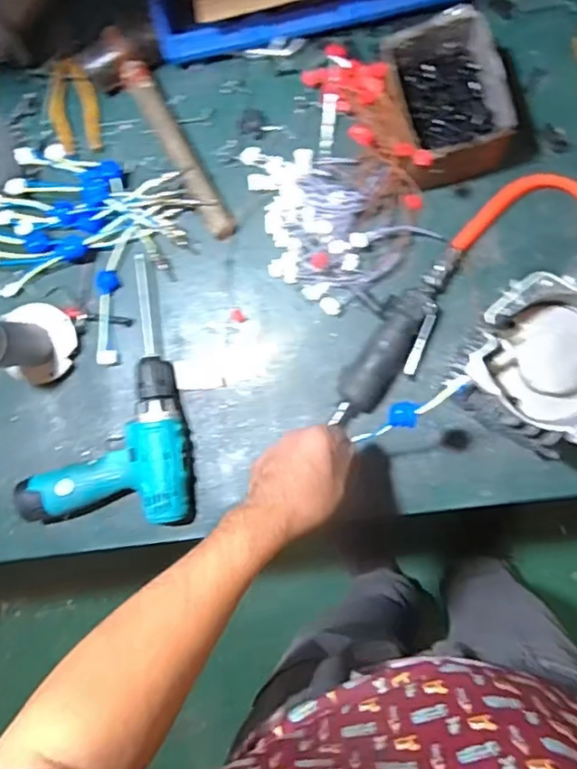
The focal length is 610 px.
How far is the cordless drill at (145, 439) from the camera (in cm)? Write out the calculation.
Edge pixels: (14, 490), (193, 490)
Physical size across the line of sight ~ 21.2 cm
Size in pixels = 193 - 14 = 179 px
Distance = focal length * physical size / size in pixels = 610 * 21.2 / 179 = 72.2 cm
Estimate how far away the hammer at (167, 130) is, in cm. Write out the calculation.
Edge pixels: (93, 46), (236, 228)
Physical size across the line of sight ~ 27.6 cm
Size in pixels = sqrt((236 - 93)**2 + (228 - 46)**2) = 231 px
Distance = focal length * physical size / size in pixels = 610 * 27.6 / 231 = 72.9 cm
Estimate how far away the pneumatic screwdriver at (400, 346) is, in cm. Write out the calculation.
Edge pixels: (457, 250), (331, 426)
Physical size across the line of sight ~ 23.9 cm
Size in pixels = sqrt((457 - 331)**2 + (426 - 250)**2) = 216 px
Distance = focal length * physical size / size in pixels = 610 * 23.9 / 216 = 67.5 cm
